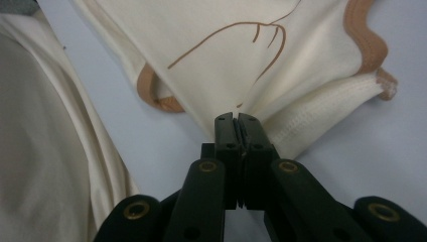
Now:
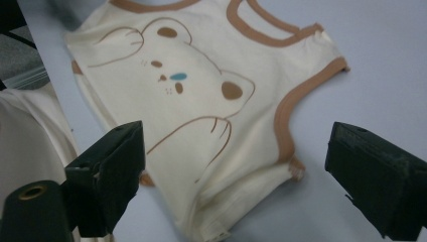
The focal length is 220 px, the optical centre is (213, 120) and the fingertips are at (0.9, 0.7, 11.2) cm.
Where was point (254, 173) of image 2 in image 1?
[322, 90]
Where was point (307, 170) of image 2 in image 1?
[400, 85]
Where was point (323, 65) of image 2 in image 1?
out of view
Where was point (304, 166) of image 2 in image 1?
[396, 79]
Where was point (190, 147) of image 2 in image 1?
[227, 61]
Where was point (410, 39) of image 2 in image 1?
out of view
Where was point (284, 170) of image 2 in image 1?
[370, 83]
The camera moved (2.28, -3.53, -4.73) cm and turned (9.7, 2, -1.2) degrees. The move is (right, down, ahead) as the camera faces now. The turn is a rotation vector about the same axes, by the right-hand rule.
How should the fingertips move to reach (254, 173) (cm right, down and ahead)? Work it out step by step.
Same point in image 1: (322, 90)
Lens distortion: small
Corrected for the turn = (322, 90) rotated by (-9.7, -2, 1.2) degrees = (312, 130)
Disparity in x = 312 − 254 = 58 px
Pixels from centre = 312 − 213 = 99 px
Depth = (focal length × move right − pixels from centre × move ahead) ÷ disparity = (220 × 2.28 − 99 × (-4.73)) ÷ 58 = (501.6 − (-468.27)) ÷ 58 = 969.87 ÷ 58 = 16.7 cm
Right of the camera = (x − centre x) × depth ÷ focal length = (254 − 213) × 16.7 ÷ 220 = 3.1 cm
Down from the camera = (y − centre y) × depth ÷ focal length = (173 − 120) × 16.7 ÷ 220 = 4.0 cm
From the fingertips = (right, down, depth) − fingertips = (3.1, 4.0, 16.7) − (0.9, 0.7, 11.2) = (2.2, 3.3, 5.5) cm
Between the fingers? no
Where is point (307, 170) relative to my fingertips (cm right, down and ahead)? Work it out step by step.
Same point in image 1: (400, 85)
Lens distortion: small
Corrected for the turn = (400, 85) rotated by (-9.7, -2, 1.2) degrees = (386, 127)
Disparity in x = 386 − 307 = 79 px
Pixels from centre = 386 − 213 = 173 px
Depth = (focal length × move right − pixels from centre × move ahead) ÷ disparity = (220 × 2.28 − 173 × (-4.73)) ÷ 79 = (501.6 − (-818.29)) ÷ 79 = 1319.89 ÷ 79 = 16.7 cm
Right of the camera = (x − centre x) × depth ÷ focal length = (307 − 213) × 16.7 ÷ 220 = 7.1 cm
Down from the camera = (y − centre y) × depth ÷ focal length = (170 − 120) × 16.7 ÷ 220 = 3.8 cm
From the fingertips = (right, down, depth) − fingertips = (7.1, 3.8, 16.7) − (0.9, 0.7, 11.2) = (6.2, 3.1, 5.5) cm
Between the fingers? no
